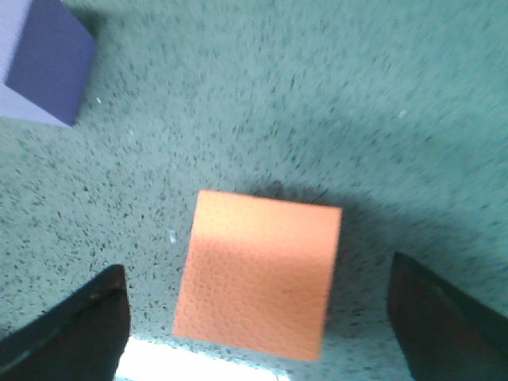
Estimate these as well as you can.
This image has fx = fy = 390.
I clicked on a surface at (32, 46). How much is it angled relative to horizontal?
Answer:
89°
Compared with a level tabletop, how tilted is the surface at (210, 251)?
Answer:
2°
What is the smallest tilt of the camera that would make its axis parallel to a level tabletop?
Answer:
78°
